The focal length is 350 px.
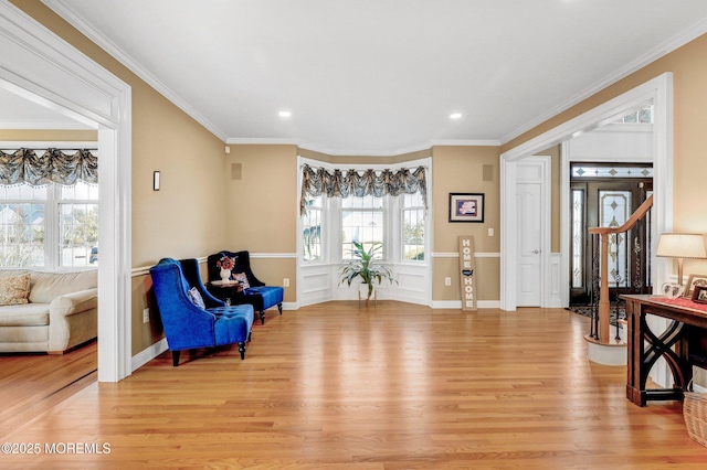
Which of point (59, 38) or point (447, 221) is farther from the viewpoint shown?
point (447, 221)

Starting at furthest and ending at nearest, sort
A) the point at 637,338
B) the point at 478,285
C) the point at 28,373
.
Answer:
1. the point at 478,285
2. the point at 28,373
3. the point at 637,338

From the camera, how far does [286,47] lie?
2.74 meters

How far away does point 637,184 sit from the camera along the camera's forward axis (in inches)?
230

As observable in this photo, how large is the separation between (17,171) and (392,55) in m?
4.89

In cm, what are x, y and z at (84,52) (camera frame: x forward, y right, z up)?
(248, -193, 131)

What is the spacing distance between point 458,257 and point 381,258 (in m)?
1.37

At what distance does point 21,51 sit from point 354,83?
2418 mm

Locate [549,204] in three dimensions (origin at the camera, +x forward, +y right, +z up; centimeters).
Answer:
(560, 318, 49)

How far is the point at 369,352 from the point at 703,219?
2860 mm

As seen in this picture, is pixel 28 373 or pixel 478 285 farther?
pixel 478 285

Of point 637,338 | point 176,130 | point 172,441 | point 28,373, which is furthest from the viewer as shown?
point 176,130

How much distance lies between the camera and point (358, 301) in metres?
6.05

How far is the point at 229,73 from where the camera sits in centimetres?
317

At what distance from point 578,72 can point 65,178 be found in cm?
595

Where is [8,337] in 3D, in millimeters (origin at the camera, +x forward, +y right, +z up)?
(3357, -3353, -993)

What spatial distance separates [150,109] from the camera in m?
3.30

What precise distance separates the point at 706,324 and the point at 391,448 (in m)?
1.98

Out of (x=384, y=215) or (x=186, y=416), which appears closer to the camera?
(x=186, y=416)

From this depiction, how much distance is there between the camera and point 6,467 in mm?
1775

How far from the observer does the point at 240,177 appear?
5.38m

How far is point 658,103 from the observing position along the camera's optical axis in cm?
275

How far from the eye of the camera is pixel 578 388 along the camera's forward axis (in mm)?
2709
